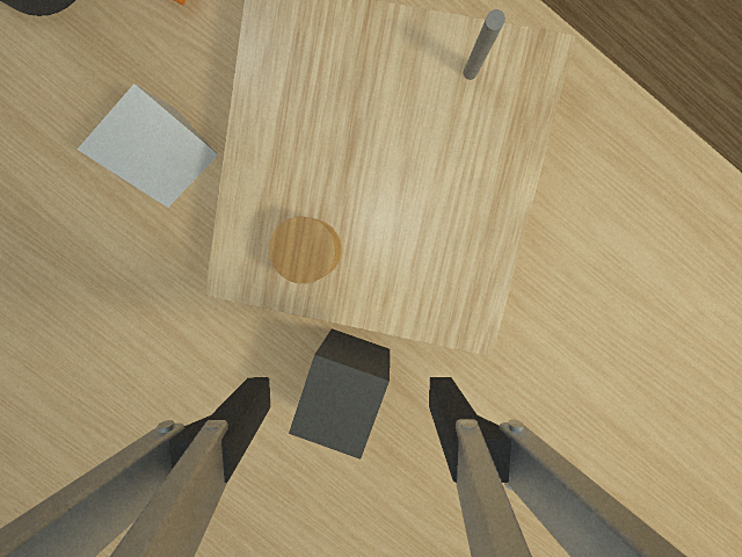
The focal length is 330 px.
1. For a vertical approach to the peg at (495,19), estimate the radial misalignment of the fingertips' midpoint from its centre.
roughly 178 mm
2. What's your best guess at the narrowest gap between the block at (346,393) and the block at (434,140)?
roughly 14 mm
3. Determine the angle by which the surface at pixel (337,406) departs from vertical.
roughly 90°
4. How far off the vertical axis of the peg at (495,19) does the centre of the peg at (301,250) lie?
roughly 145 mm
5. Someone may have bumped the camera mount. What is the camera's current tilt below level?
roughly 82°
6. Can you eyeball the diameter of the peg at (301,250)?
roughly 39 mm
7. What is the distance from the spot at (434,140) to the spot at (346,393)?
roughly 165 mm
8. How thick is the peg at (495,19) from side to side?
roughly 9 mm
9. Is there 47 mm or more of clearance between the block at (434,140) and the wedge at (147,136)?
no
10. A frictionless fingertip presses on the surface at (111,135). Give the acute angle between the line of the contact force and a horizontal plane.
roughly 49°
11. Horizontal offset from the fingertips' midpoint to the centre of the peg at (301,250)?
roughly 69 mm
